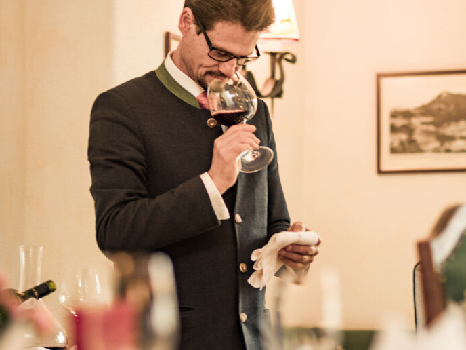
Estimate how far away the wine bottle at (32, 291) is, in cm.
210.2
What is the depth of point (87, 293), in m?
2.15
